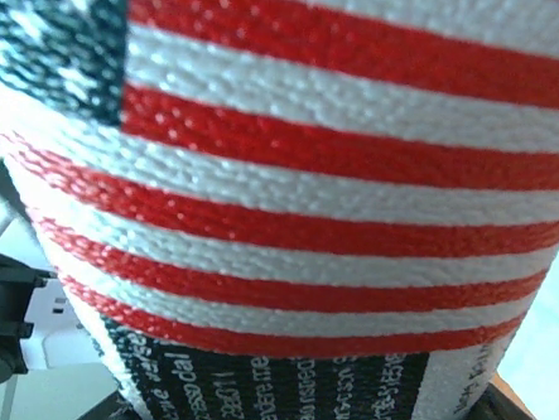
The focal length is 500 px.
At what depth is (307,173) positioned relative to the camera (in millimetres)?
47

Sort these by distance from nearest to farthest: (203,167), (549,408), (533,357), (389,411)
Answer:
1. (203,167)
2. (389,411)
3. (549,408)
4. (533,357)

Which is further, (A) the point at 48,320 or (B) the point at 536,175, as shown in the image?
(A) the point at 48,320

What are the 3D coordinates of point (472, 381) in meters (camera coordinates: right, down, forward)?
(0.028, 0.025, 0.070)

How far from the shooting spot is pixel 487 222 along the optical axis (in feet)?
0.17

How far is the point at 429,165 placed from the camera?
0.05 m

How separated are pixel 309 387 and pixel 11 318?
401mm

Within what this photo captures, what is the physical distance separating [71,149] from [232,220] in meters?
0.02

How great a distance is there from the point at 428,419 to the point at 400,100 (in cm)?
5.0

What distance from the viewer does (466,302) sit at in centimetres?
5.9

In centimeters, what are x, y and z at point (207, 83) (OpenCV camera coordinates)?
(-0.6, -1.1, 4.3)

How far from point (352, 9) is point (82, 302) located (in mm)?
45

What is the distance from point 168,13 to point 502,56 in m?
0.03

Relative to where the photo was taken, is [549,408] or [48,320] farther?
[48,320]

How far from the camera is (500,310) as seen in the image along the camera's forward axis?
0.06 m

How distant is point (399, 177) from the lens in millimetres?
48

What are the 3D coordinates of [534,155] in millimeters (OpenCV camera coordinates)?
(26, -6, 49)

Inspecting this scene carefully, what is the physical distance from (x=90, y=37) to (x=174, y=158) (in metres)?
0.01

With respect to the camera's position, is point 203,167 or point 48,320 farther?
point 48,320

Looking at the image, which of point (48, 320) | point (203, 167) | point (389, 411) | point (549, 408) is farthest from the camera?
point (48, 320)

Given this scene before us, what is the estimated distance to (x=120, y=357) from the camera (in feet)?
0.21

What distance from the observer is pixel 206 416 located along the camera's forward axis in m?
0.07

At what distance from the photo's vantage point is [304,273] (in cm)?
5.3
